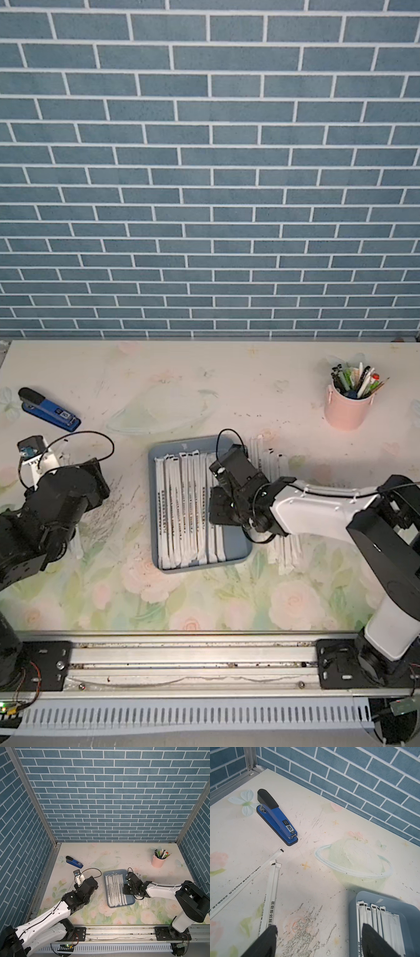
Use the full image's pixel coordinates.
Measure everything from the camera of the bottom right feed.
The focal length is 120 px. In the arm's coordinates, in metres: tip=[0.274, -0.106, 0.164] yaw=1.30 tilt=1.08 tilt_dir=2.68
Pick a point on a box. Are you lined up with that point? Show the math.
Box: pixel (352, 910)
Where the gripper would land if lowered vertically: (290, 934)
Error right in the image ≈ 0.128 m
Error up in the image ≈ 0.043 m
Image right, in the arm's axes = (cos(yaw), sin(yaw)) = (cos(1.30), sin(1.30)) = (0.267, 0.964)
Image up, in the arm's axes = (-sin(yaw), cos(yaw)) = (-0.964, 0.267)
Move = error right × image right + error up × image up = 0.128 × (0.267, 0.964) + 0.043 × (-0.964, 0.267) = (-0.007, 0.135) m
Goal = tip + move = (0.274, -0.106) + (-0.007, 0.135) = (0.267, 0.029) m
Length of the move = √((-0.007)² + 0.135²) = 0.135 m
Lined up (within 0.02 m)? 0.135 ≥ 0.02, so no
